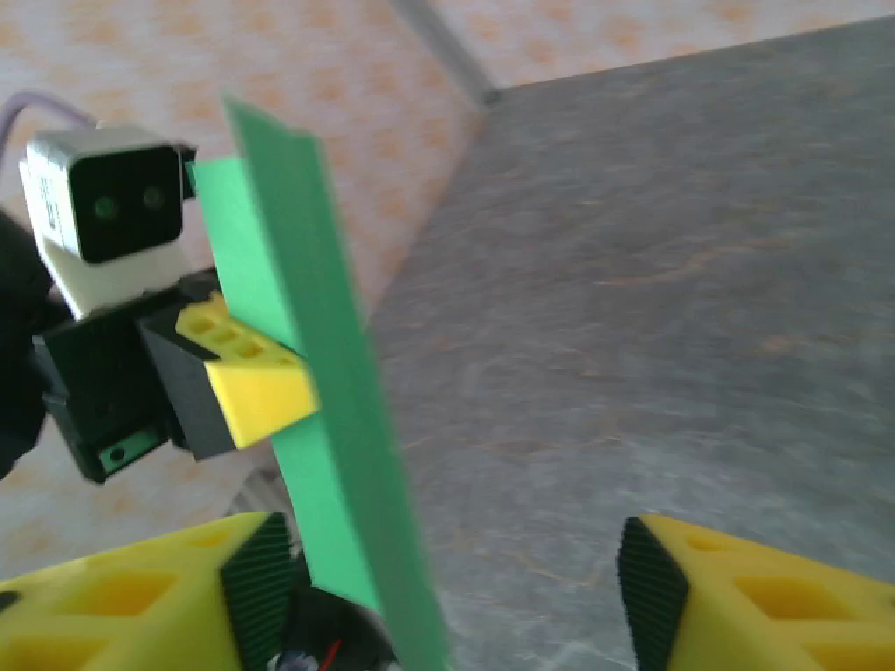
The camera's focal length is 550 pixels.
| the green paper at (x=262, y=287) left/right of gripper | left |
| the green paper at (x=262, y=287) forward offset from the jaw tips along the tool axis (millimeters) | 112 |
